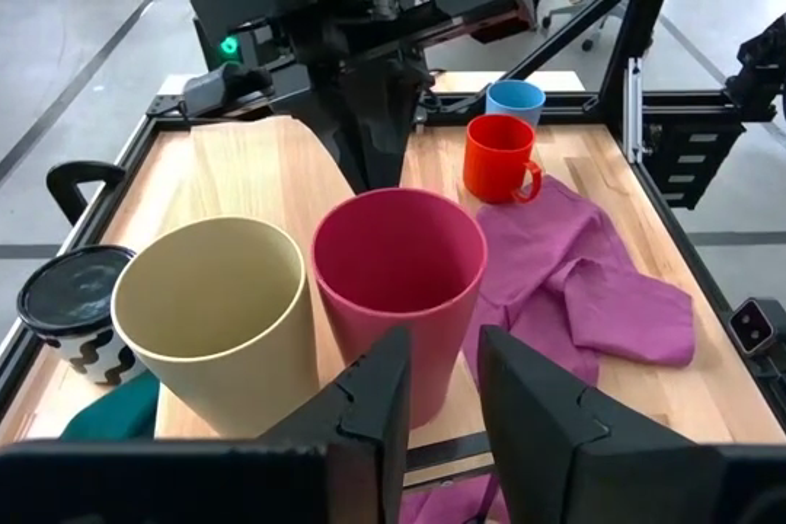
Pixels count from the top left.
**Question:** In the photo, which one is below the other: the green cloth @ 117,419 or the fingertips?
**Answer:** In the photo, the green cloth @ 117,419 is below the fingertips.

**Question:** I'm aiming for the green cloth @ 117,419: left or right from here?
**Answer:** It's left for the green cloth @ 117,419.

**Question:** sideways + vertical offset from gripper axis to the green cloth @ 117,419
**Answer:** The gripper should go 0.243 meters left and 0.186 meters down.

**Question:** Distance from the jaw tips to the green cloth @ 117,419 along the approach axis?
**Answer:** About 0.210 meters, forward only.

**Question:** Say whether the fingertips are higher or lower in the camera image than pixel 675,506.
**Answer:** The fingertips are higher in the camera image.

